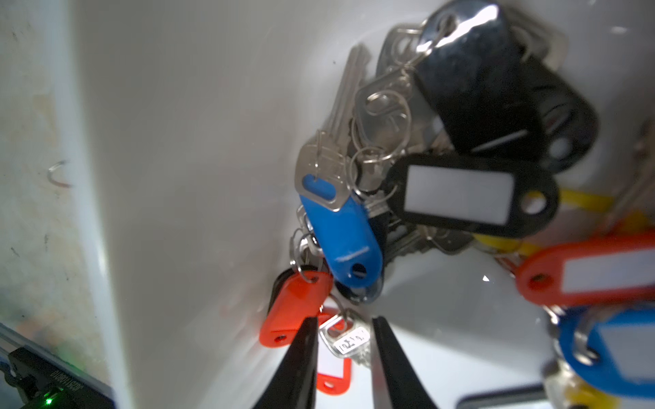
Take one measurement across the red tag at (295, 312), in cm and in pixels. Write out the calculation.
Real span ≈ 3.7 cm
Endpoints: (278, 347), (316, 270)
Span in the image = √((316 − 278)² + (347 − 270)²) = 86 px
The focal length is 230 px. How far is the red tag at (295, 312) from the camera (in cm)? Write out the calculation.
Distance = focal length × real span ÷ span in the image = 230 × 3.7 ÷ 86 = 9.9 cm
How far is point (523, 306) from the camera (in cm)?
8.3
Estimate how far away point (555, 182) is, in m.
0.064
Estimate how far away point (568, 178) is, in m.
0.070
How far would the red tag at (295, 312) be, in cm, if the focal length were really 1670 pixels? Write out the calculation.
Distance = focal length × real span ÷ span in the image = 1670 × 3.7 ÷ 86 = 71.8 cm
